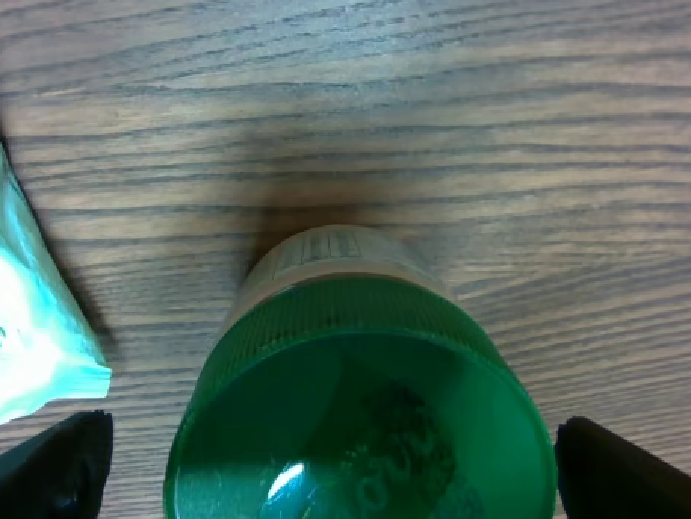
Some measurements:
Input: The gripper tips — how far from the green-lidded jar located at (362, 428), in m? A rough figure will do. Just the number.
Output: 0.02
